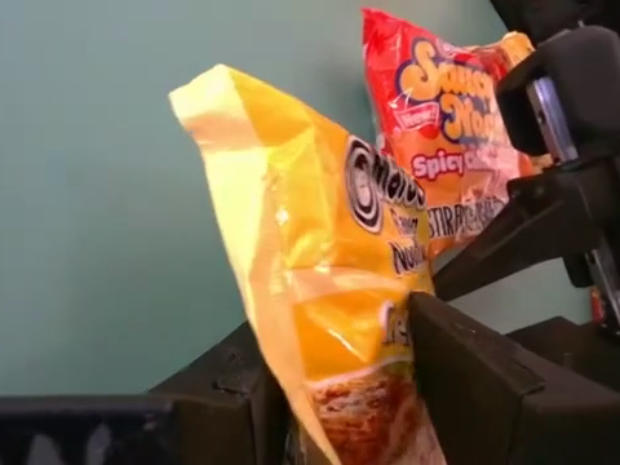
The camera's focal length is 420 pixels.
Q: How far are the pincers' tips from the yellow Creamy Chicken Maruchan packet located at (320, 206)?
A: 1.7 inches
